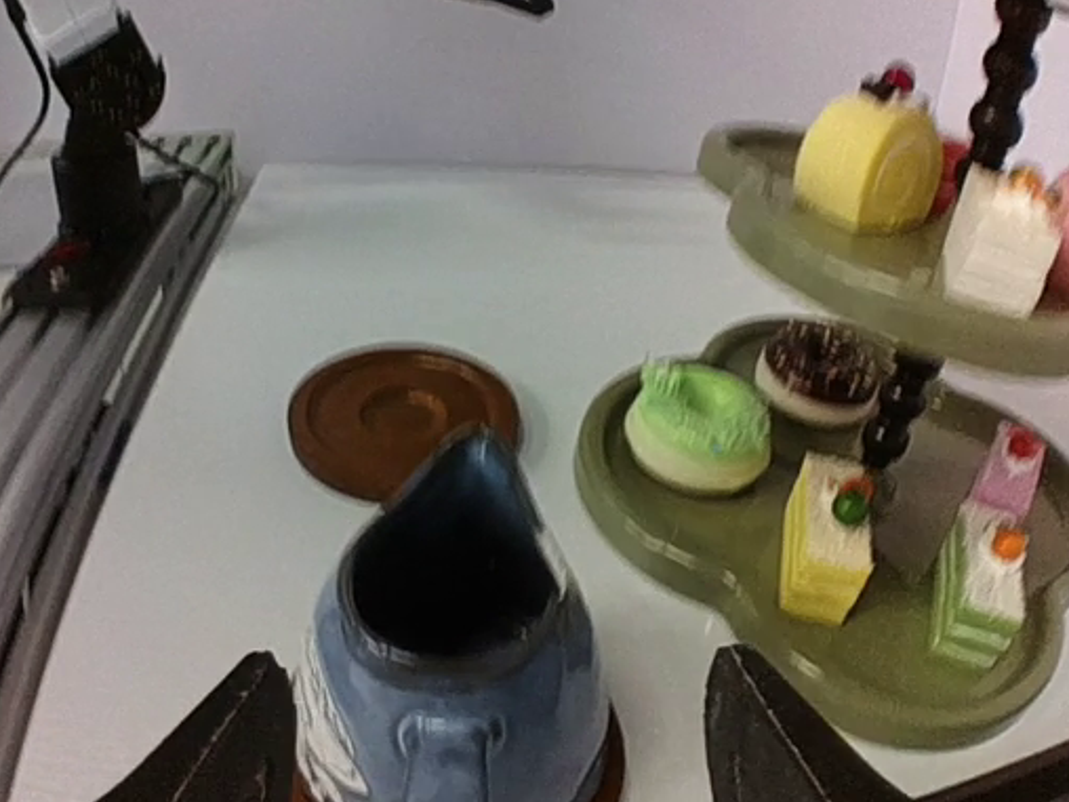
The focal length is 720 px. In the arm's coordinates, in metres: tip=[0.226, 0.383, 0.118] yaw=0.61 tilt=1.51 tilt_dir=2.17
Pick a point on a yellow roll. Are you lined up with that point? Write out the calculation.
Yellow roll: at (868, 165)
Going straight down, the gripper lands at: (482, 797)
Offset right in the picture ≈ 0.131 m
Offset up in the picture ≈ 0.175 m
Picture right, in the arm's axes = (cos(yaw), sin(yaw)) = (cos(0.61), sin(0.61)) = (0.820, 0.573)
Picture up, in the arm's axes = (-sin(yaw), cos(yaw)) = (-0.573, 0.820)
Move = offset right · picture right + offset up · picture up = 0.131 · (0.820, 0.573) + 0.175 · (-0.573, 0.820) = (0.007, 0.219) m
New position = tip + move = (0.226, 0.383) + (0.007, 0.219) = (0.233, 0.602) m
Distance to move = √(0.007² + 0.219²) = 0.219 m
Lined up (within 0.02 m)? 0.219 ≥ 0.02, so no
